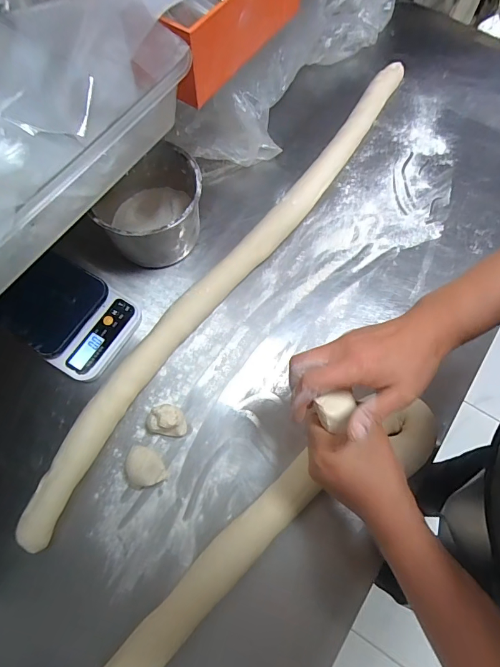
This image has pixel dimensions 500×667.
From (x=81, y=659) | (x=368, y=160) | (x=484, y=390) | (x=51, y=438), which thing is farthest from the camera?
(x=484, y=390)

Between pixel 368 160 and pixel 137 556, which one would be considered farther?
pixel 368 160

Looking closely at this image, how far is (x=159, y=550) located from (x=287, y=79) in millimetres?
751

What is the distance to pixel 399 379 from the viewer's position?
1.053ft

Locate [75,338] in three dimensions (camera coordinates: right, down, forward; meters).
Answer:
(-0.243, 0.006, 0.527)

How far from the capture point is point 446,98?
738mm

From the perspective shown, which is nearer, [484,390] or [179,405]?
[179,405]

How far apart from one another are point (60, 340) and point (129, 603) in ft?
1.090

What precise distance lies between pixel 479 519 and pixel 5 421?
0.693 m

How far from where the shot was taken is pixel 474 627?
0.279 metres

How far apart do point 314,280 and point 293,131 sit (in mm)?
305

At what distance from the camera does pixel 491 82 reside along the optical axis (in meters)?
0.760

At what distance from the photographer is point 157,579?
441mm

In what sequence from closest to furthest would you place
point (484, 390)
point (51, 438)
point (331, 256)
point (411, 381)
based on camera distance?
point (411, 381) < point (51, 438) < point (331, 256) < point (484, 390)

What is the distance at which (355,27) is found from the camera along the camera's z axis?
2.359 feet

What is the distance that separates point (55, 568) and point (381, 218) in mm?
668

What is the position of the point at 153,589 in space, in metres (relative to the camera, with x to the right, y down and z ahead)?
(-0.111, 0.295, 0.437)

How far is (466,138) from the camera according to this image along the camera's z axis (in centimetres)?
69.8

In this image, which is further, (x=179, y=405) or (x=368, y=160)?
(x=368, y=160)

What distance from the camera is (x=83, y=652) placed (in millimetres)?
408

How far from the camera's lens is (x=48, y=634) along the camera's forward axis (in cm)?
41.5

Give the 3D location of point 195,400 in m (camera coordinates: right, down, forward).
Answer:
(-0.074, 0.091, 0.517)

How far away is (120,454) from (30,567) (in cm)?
15.3
